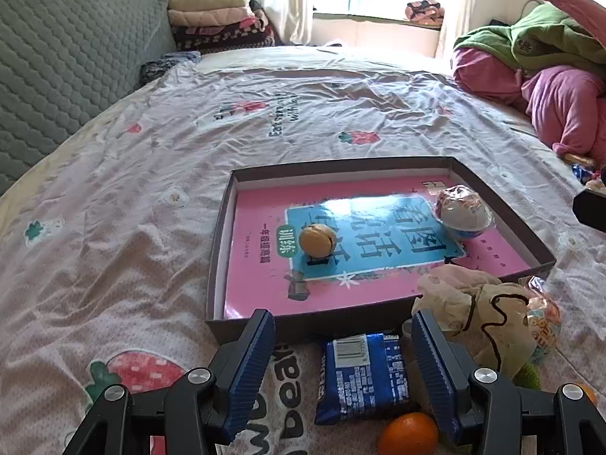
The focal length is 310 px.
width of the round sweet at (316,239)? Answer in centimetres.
3 cm
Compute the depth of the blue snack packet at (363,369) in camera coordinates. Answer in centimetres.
18 cm
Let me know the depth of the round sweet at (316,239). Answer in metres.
0.27 m
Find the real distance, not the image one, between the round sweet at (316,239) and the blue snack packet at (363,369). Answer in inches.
5 in
